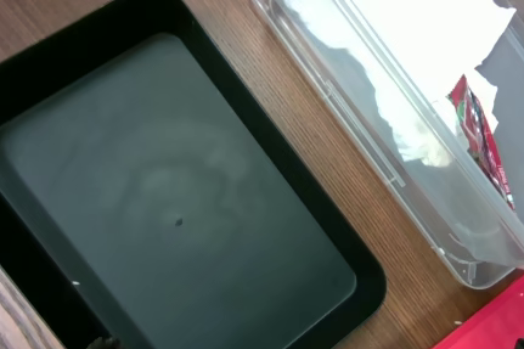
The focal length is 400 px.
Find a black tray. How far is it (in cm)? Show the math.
Position in the image: (219, 226)
Edges: (32, 303), (271, 124)
Span in pixels = √((271 − 32)² + (303 − 124)²) = 299 px
True span ≈ 20.2 cm
Distance = focal length × true span / span in pixels = 400 × 20.2 / 299 = 27.0 cm
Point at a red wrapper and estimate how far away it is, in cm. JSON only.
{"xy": [473, 122], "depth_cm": 28.2}
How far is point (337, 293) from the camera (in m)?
0.31
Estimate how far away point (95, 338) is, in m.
0.27
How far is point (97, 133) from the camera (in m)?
0.29
